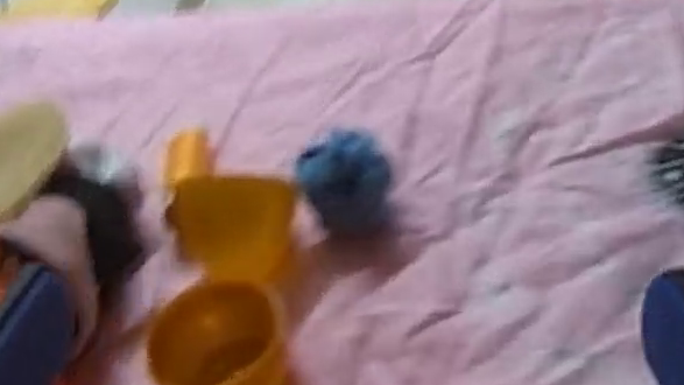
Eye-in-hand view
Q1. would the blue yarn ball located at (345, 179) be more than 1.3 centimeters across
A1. Yep

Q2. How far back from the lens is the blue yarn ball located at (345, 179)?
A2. 22.5 centimeters

